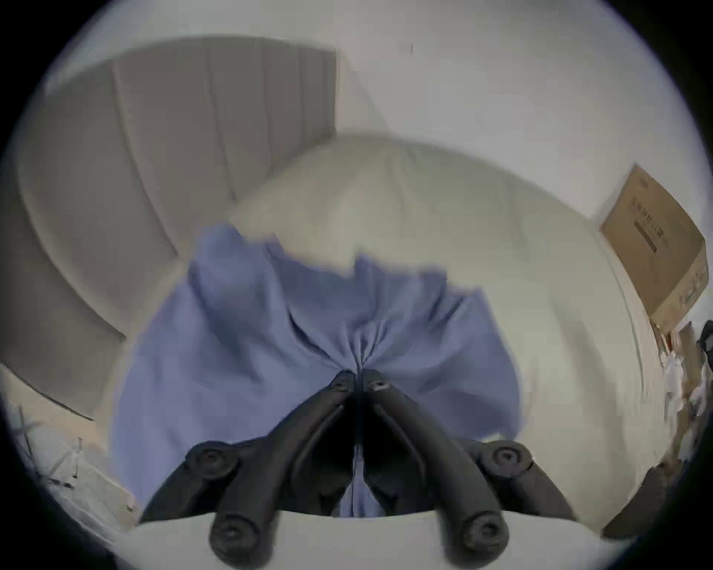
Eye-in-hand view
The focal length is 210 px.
Depth check: is the spot at (430,211) in front of the spot at (272,439) from the camera's point of view? Yes or no? Answer: No
Depth check: is the spot at (441,219) in front of the spot at (506,156) from the camera's point of view? Yes or no? Answer: Yes
How far away does the spot at (201,175) sit from the point where this was shot in m? Answer: 0.263
How far is the spot at (248,131) from the spot at (211,389) in m? Answer: 0.456
Guess how far the spot at (211,389) is from the lens. (in m) Answer: 0.173
